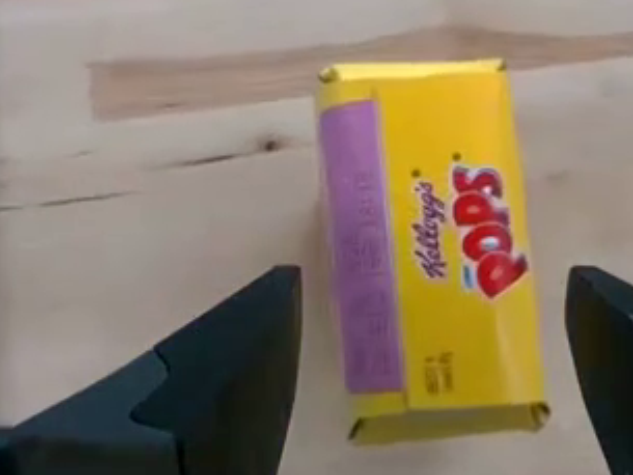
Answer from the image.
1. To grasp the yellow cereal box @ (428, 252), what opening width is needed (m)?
0.038 meters
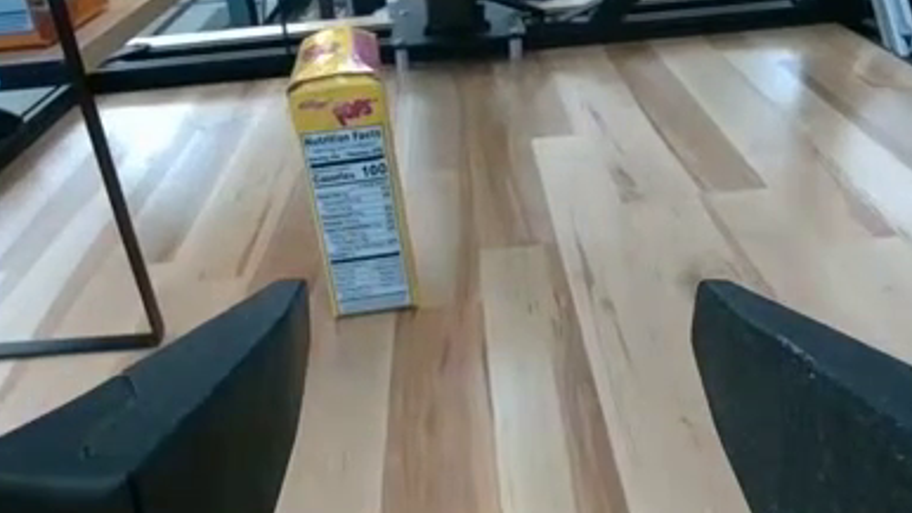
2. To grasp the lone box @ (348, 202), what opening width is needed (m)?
0.041 meters
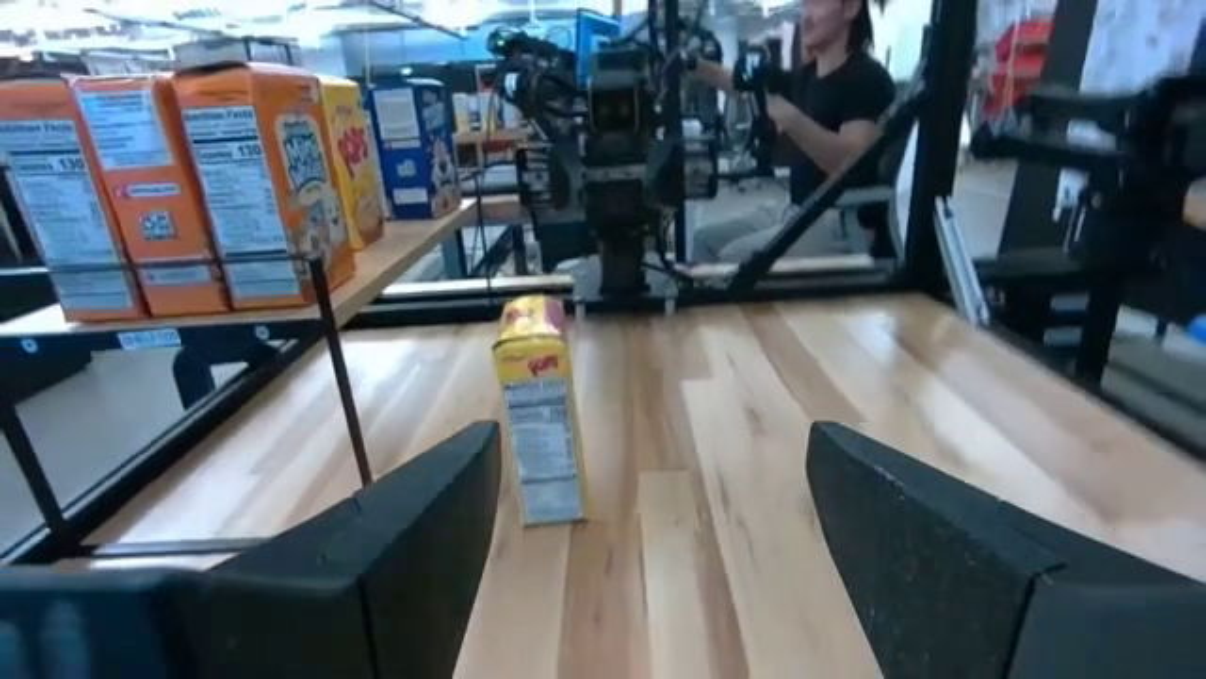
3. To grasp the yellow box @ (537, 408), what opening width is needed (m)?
0.039 meters
